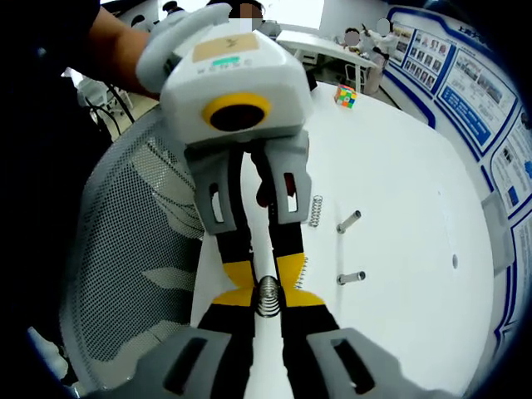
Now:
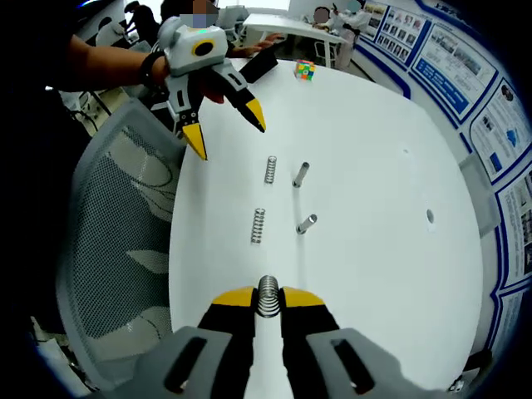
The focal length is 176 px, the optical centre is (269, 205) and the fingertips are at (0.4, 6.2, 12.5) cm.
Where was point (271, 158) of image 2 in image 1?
[317, 198]
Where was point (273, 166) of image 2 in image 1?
[319, 207]
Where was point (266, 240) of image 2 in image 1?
[306, 289]
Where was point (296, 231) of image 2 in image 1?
[336, 281]
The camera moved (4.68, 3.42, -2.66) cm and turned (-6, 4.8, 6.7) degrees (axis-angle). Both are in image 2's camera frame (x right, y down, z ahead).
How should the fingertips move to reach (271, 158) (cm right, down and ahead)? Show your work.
In image 1: (317, 198)
Lens distortion: small
With the camera's turn undone = (317, 198) rotated by (6, -4.8, -6.7) degrees = (300, 175)
Disparity in x = 300 - 271 = 29 px
Pixels from centre = 300 - 269 = 31 px
Depth = (focal length * move right - pixels from centre * move ahead) / disparity = (176 * 4.68 - 31 * (-2.66)) / 29 = (823.68 - (-82.46)) / 29 = 906.14 / 29 = 31.2 cm
Right of the camera ~ 0.4 cm
Down from the camera ~ -8.7 cm
Offset = (right, down, depth) - fingertips = (0.4, -8.7, 31.2) - (0.4, 6.2, 12.5) = (0.0, -14.9, 18.7) cm
Between the fingers? no
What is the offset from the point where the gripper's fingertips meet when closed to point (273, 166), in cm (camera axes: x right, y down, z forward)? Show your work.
In image 1: (319, 207)
Lens distortion: small
With the camera's turn undone = (319, 207) rotated by (6, -4.8, -6.7) degrees = (302, 184)
Disparity in x = 302 - 273 = 29 px
Pixels from centre = 302 - 269 = 33 px
Depth = (focal length * move right - pixels from centre * move ahead) / disparity = (176 * 4.68 - 33 * (-2.66)) / 29 = (823.68 - (-87.78)) / 29 = 911.46 / 29 = 31.4 cm
Right of the camera ~ 0.9 cm
Down from the camera ~ -7.1 cm
Offset = (right, down, depth) - fingertips = (0.9, -7.1, 31.4) - (0.4, 6.2, 12.5) = (0.5, -13.3, 18.9) cm
Between the fingers? no
